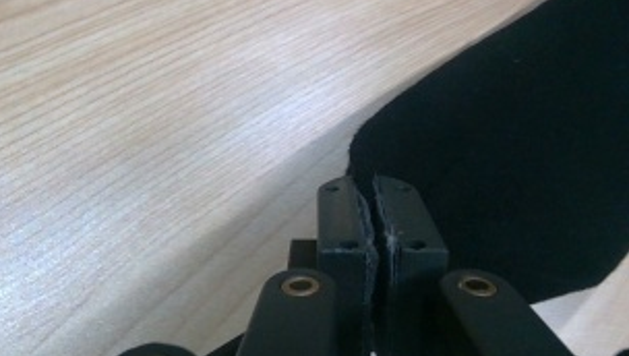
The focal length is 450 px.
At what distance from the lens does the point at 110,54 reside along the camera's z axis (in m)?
0.147

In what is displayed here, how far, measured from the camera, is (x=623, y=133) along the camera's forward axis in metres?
0.177

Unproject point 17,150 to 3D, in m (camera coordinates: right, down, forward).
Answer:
(-0.084, -0.008, 0.129)

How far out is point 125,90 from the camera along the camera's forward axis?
0.470 feet

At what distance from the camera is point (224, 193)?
0.446 feet

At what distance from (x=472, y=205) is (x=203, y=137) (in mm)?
88

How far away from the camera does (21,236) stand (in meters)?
0.120

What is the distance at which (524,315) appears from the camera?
6.5cm

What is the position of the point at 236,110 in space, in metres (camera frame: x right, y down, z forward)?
(-0.025, -0.022, 0.148)

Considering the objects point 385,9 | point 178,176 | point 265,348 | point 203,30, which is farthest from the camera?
point 385,9

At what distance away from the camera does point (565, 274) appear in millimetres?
145

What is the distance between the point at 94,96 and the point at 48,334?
0.071 m

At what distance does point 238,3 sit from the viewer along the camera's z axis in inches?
6.56

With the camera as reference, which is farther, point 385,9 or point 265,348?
point 385,9

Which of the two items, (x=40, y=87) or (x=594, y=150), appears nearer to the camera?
(x=40, y=87)

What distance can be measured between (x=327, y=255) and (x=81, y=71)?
10.9 cm

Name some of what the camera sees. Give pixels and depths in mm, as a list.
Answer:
- cloth (553, 147): 166 mm
